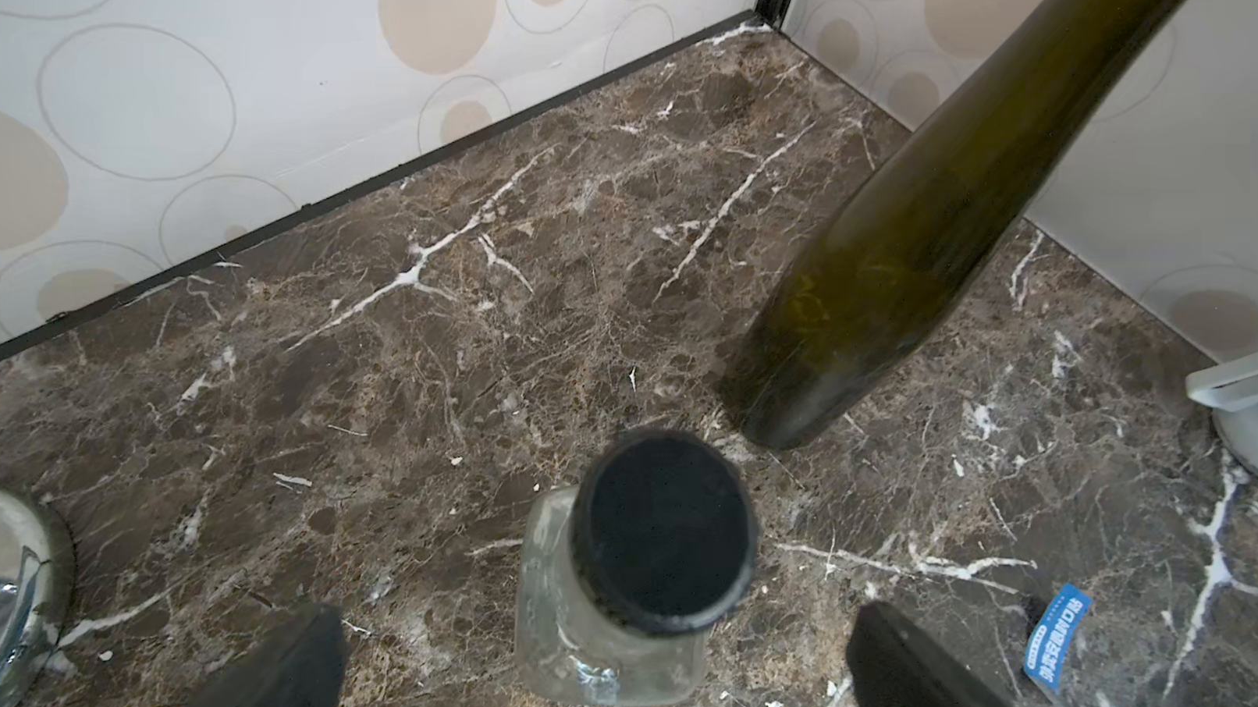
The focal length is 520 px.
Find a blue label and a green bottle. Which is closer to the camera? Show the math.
Blue label: at (1057, 637), depth ~ 32.1 cm
Green bottle: at (907, 233), depth ~ 21.0 cm
Comparison: 21.0 < 32.1
Closer: green bottle
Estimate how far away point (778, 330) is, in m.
0.286
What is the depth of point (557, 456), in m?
0.358
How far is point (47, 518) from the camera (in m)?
0.312
